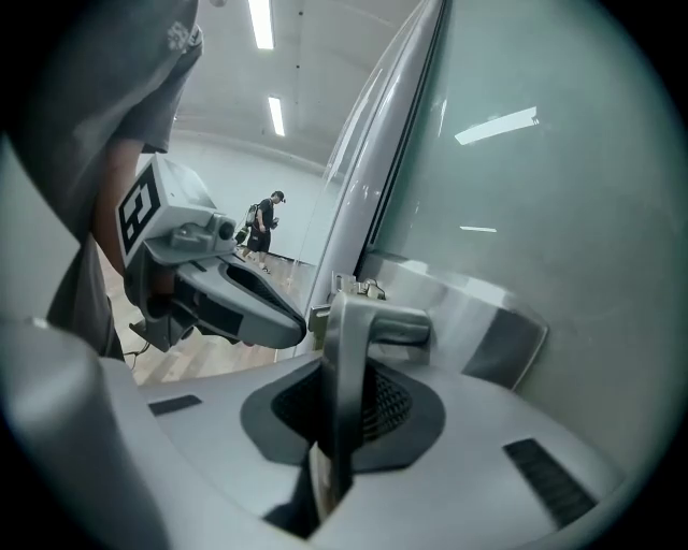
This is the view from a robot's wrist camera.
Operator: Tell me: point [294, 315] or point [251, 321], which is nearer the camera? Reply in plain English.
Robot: That would be point [251, 321].
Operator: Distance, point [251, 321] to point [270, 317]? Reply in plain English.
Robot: Estimated: 1.7 centimetres.
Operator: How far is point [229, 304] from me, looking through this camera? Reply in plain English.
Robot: About 11.6 centimetres.
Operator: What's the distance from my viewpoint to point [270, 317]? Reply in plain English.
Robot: It's 12.8 centimetres away.
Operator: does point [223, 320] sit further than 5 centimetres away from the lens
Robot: Yep
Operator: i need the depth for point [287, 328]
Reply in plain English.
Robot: Close to 13.2 centimetres.
